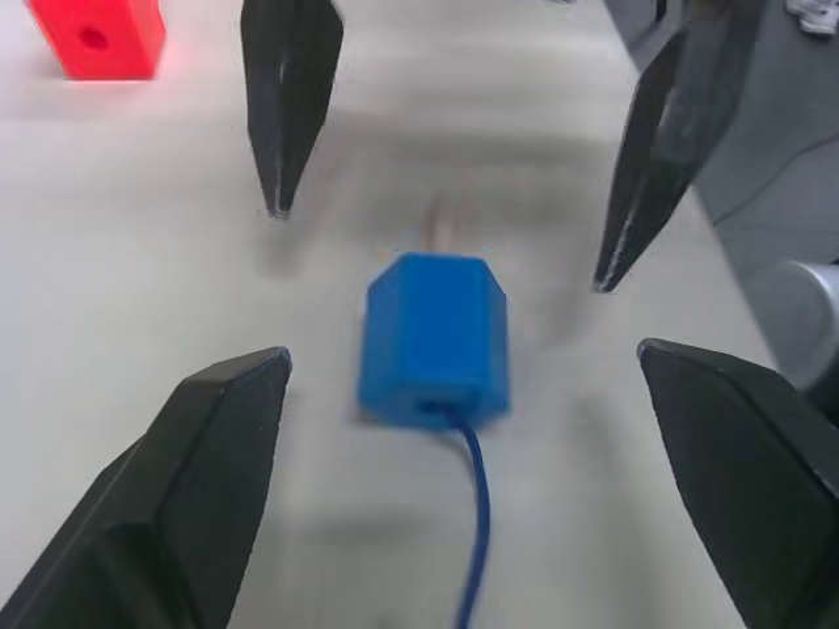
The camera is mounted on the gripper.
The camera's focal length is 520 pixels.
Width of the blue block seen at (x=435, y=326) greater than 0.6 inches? yes
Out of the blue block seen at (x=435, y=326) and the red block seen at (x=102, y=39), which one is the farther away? red block
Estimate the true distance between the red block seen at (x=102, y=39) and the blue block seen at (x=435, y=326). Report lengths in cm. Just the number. 16.2
